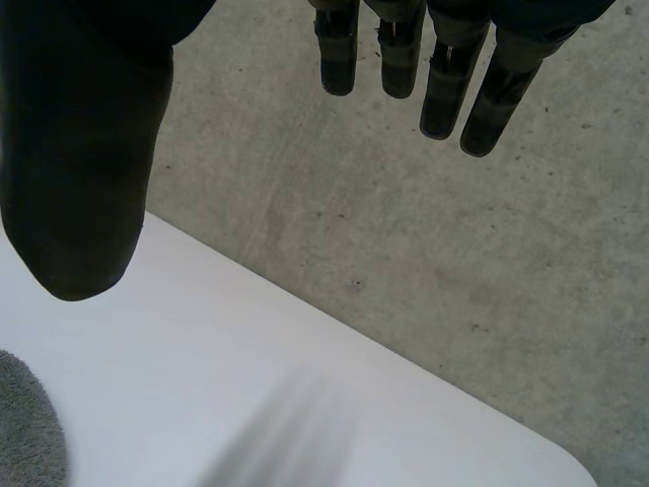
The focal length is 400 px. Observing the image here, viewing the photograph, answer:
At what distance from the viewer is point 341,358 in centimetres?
59.0

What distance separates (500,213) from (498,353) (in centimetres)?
22.7

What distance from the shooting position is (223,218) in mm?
748

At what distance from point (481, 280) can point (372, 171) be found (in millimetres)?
246

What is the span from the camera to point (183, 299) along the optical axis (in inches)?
21.64

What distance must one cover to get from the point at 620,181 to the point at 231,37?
653 mm

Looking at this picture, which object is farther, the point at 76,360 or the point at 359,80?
the point at 359,80

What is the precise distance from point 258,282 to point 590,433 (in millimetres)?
588

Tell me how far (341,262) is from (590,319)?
15.48 inches

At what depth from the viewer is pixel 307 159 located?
2.253 feet

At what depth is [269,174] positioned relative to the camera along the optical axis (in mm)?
710

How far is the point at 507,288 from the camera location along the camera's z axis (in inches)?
24.60

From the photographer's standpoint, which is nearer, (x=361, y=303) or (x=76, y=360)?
(x=76, y=360)

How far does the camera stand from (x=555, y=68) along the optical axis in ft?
1.86

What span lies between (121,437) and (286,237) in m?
0.44

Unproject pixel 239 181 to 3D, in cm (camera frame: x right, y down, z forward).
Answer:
(-14.8, -10.8, 72.8)

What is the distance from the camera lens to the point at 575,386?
61.6 centimetres

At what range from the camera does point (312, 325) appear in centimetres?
65.1

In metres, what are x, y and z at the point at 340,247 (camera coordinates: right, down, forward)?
(0.033, 0.012, 0.692)

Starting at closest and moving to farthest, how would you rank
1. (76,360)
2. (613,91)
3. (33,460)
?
(33,460) → (76,360) → (613,91)

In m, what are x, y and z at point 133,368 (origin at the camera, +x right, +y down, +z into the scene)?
(-0.185, 0.127, 0.392)

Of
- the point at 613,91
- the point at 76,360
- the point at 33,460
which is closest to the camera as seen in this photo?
the point at 33,460

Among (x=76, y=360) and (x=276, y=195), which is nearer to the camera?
(x=76, y=360)
